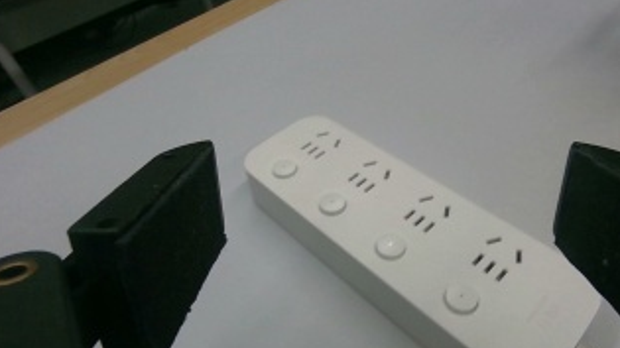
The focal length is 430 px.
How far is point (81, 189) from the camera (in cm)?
30.0
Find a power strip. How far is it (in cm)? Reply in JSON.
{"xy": [481, 291], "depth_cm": 18.9}
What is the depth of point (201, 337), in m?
0.216
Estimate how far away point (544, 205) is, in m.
0.260
